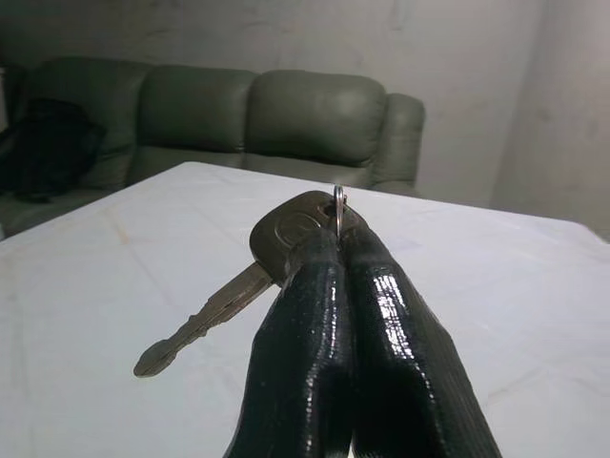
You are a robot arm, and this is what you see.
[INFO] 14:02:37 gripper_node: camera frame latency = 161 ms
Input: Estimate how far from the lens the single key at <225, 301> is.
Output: 11.2 centimetres
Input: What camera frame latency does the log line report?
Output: The log line reports a camera frame latency of 161 ms.
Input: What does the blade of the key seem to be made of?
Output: The blade seems to be made of metal.
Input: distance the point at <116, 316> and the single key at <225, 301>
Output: 24.1 centimetres
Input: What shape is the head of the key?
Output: Rounded, roughly oval
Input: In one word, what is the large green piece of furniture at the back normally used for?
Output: Sitting
